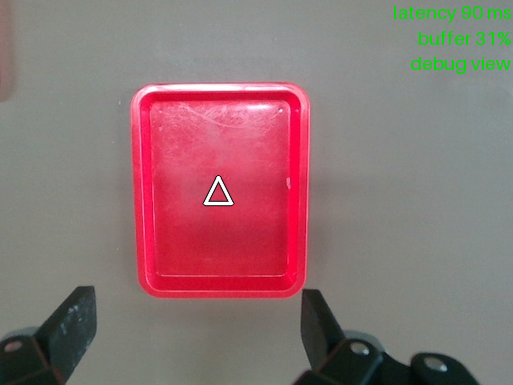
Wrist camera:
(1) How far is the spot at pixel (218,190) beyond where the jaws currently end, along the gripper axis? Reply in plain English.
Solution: It's 39.7 centimeters.
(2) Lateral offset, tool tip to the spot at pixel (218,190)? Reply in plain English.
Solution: Probably 0.4 centimeters to the right.
